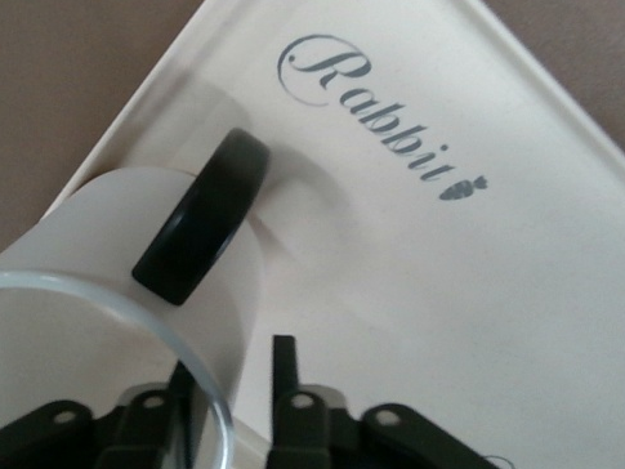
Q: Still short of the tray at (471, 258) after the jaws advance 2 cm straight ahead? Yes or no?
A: Yes.
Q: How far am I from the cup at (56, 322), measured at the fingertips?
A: Approximately 6.9 cm.
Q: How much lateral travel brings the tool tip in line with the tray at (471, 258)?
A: Right by 8.7 cm.
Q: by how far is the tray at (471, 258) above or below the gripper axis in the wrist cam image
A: Up by 3.5 cm.
